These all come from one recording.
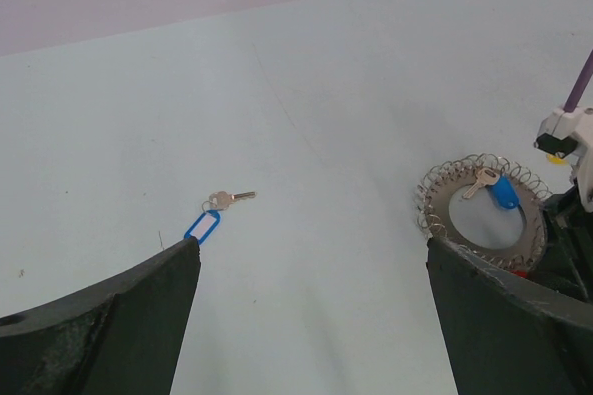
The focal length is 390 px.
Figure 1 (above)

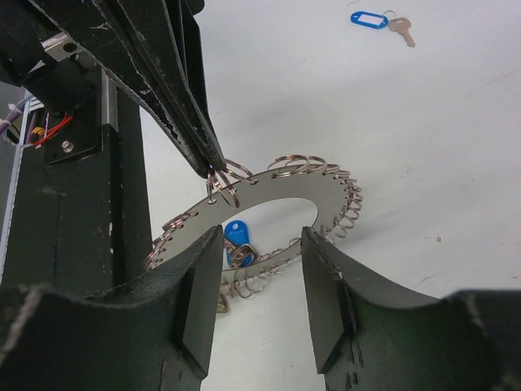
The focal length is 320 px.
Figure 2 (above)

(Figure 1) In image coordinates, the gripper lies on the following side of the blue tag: right.
